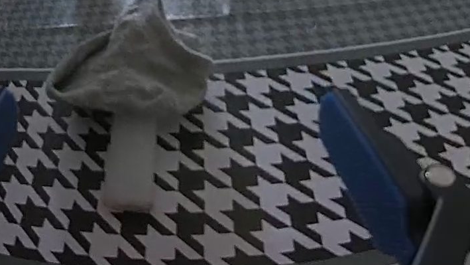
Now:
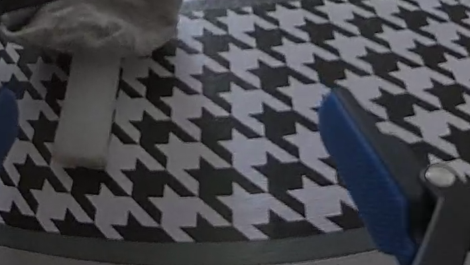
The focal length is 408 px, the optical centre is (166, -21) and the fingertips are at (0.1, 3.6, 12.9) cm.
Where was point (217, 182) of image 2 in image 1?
[249, 220]
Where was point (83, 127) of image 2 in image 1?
[127, 177]
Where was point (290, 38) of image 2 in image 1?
[300, 99]
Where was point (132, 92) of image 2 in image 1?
[168, 145]
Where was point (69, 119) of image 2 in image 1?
[114, 170]
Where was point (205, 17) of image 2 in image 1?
[226, 79]
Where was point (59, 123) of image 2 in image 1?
[106, 173]
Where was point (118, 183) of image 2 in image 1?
[163, 224]
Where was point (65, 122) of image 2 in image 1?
[111, 173]
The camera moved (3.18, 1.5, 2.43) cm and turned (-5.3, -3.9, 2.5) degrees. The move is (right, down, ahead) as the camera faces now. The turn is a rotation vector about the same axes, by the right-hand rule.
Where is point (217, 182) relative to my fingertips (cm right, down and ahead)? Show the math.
In image 1: (249, 220)
Lens distortion: too large to triangulate
Depth ≈ 13.2 cm
Right of the camera ≈ 1.8 cm
Down from the camera ≈ 7.2 cm
From the fingertips = (right, down, depth) - fingertips = (1.8, 7.2, 13.2) - (0.1, 3.6, 12.9) = (1.7, 3.6, 0.3) cm
Between the fingers? no
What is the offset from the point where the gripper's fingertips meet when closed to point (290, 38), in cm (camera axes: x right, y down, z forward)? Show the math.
In image 1: (300, 99)
Lens distortion: too large to triangulate
Depth ≈ 17.9 cm
Right of the camera ≈ 5.6 cm
Down from the camera ≈ 2.7 cm
From the fingertips = (right, down, depth) - fingertips = (5.6, 2.7, 17.9) - (0.1, 3.6, 12.9) = (5.5, -0.9, 5.0) cm
Between the fingers? no
